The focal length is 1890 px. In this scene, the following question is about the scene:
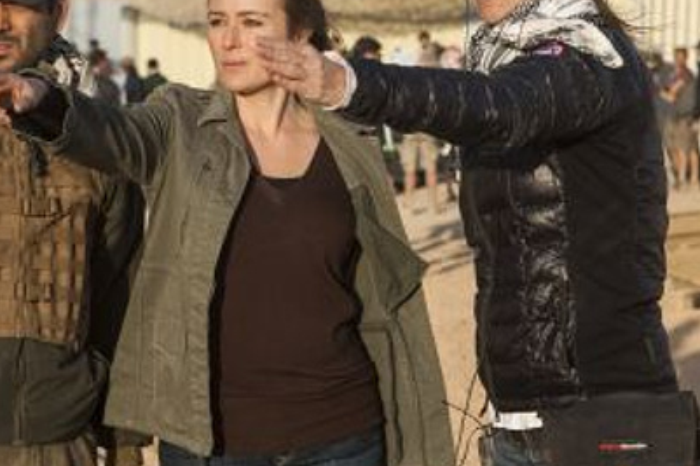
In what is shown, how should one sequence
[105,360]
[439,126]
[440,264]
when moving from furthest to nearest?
[440,264] > [105,360] > [439,126]

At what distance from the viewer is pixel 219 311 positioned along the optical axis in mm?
3528

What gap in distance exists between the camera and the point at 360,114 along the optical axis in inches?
105

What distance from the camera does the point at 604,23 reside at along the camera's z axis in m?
3.16

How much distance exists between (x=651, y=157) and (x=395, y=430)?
0.83 m

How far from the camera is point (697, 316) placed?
13.3 m

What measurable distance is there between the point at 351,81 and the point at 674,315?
437 inches

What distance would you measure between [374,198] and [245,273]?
32cm

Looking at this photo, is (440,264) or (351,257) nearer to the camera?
(351,257)

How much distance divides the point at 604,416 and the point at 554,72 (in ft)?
2.00

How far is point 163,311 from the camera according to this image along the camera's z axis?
3.53 metres

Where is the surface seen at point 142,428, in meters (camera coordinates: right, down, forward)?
(-0.39, 0.37, 3.55)

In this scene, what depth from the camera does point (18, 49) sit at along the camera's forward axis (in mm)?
3668

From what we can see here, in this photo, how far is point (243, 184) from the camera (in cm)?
351

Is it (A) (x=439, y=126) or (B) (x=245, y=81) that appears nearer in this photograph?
(A) (x=439, y=126)

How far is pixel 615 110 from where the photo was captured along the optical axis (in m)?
3.03

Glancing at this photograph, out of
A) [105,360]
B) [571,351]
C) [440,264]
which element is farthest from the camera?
[440,264]

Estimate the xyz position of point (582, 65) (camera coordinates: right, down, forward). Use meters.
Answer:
(0.36, -0.26, 2.99)

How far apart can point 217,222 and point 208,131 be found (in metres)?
0.21

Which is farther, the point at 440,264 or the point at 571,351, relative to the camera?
the point at 440,264

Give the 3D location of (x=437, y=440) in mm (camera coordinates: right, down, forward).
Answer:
(171, 409, 3746)

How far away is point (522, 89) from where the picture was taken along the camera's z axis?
112 inches

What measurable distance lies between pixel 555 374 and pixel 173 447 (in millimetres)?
769
